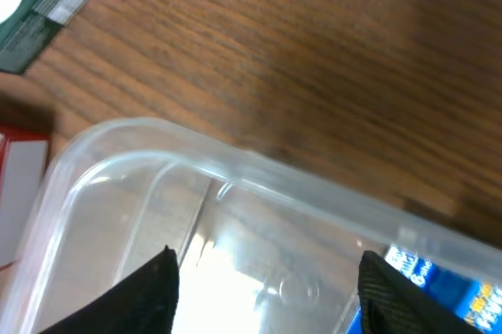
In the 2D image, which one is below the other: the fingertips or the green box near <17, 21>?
the fingertips
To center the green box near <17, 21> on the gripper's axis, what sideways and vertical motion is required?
left by 0.112 metres, up by 0.072 metres
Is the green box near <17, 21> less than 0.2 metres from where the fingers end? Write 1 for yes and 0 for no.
1
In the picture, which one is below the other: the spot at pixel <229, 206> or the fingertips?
the fingertips
